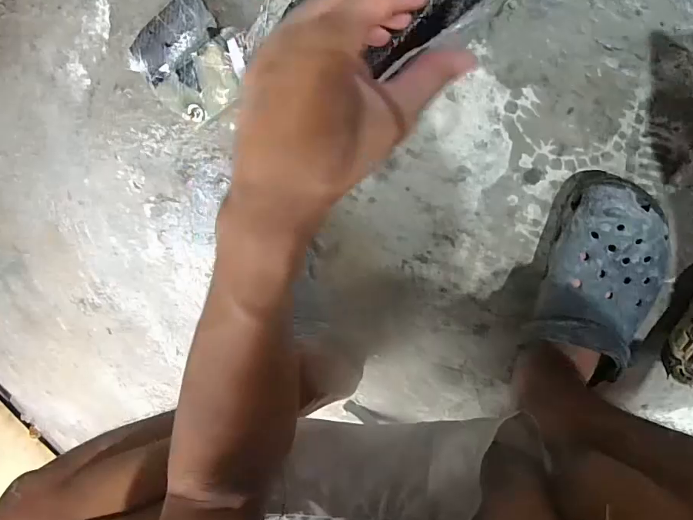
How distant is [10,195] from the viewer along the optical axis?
0.699 m

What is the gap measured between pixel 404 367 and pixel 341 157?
0.430 metres

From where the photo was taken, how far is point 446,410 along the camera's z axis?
1.986 feet

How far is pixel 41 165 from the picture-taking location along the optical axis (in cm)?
61.9

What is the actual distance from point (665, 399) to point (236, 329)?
1.671 feet

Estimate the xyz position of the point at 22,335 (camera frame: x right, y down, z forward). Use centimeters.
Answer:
(-88.1, 17.7, 105.6)

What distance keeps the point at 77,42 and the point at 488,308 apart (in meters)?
0.570

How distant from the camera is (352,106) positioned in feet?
0.668

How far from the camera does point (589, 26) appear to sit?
0.976 ft

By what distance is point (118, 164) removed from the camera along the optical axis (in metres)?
0.557

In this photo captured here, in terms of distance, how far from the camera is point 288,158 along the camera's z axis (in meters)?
0.204

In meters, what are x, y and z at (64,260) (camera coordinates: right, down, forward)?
(-0.503, -0.013, 0.740)

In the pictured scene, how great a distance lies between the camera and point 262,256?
0.738ft

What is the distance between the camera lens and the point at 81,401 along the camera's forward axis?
1.165m

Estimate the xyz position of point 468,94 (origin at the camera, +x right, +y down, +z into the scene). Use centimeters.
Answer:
(10.1, -14.0, 37.1)
